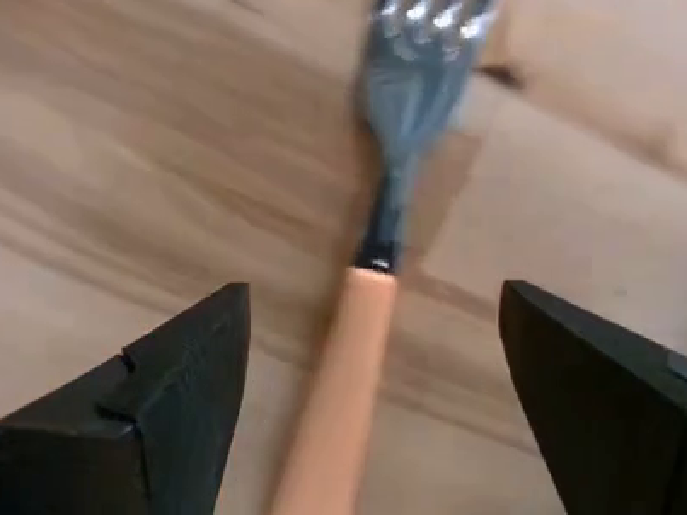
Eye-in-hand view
Input: What move in the plane normal to the approach direction makes the tool tip face the silver tines at (430, 4) head-on?
Output: right 0.4 inches and up 2.2 inches
